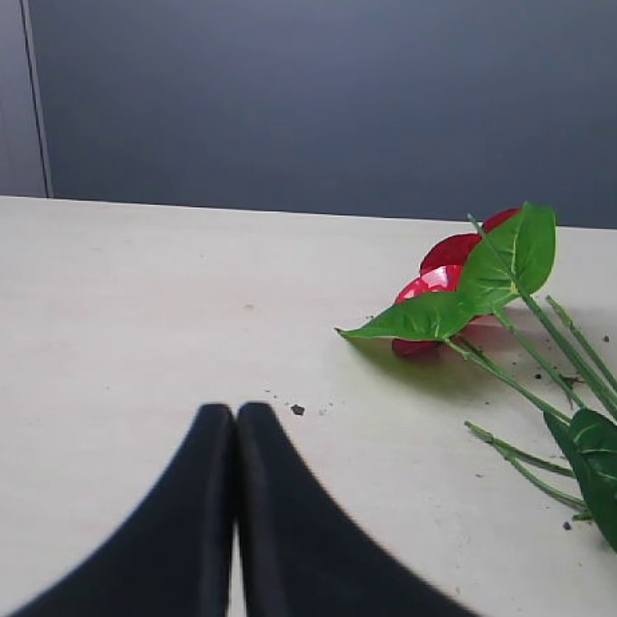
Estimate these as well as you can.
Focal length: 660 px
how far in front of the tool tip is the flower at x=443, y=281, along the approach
About 13.5 inches
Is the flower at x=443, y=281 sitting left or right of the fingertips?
Right
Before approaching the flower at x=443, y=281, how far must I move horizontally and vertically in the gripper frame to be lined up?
6.1 inches right, then 3.8 inches down
